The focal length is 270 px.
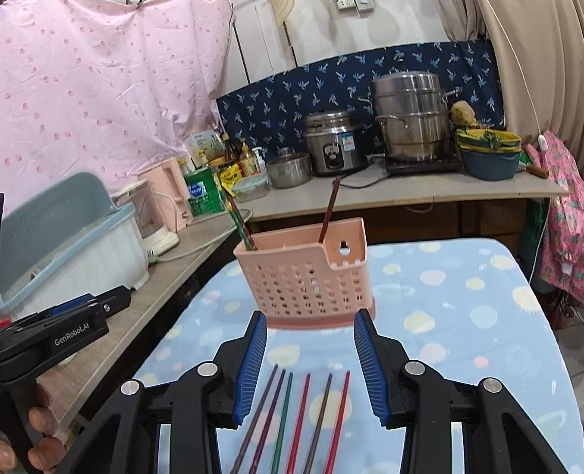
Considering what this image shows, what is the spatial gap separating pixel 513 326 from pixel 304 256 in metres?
0.318

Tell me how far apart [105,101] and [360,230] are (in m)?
0.952

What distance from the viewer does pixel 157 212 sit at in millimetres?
778

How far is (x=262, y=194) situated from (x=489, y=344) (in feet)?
3.034

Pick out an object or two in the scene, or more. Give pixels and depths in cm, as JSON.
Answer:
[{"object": "green chopstick", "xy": [240, 226], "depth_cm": 42.1}, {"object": "dark red chopstick", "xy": [329, 211], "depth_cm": 37.3}, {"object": "blue dotted tablecloth", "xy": [451, 308], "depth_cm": 34.1}, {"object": "pink perforated utensil basket", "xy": [309, 278], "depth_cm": 36.2}]

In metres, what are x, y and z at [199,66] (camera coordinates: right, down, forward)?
(-0.470, -0.855, 1.080)

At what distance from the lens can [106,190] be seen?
1.877 ft

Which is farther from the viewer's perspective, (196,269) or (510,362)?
(196,269)

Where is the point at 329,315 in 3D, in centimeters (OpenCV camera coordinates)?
(5.6, 11.6, 38.5)

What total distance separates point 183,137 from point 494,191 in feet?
4.269

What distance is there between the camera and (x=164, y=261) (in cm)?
66.2

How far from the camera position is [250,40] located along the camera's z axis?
117.7cm

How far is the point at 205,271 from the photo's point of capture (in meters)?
0.706

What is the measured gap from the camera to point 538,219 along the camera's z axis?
0.640 m

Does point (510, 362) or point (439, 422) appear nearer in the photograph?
point (439, 422)

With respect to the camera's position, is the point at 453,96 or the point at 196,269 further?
the point at 453,96

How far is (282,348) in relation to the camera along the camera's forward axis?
0.378 m

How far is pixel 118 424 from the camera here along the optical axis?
1.99 inches
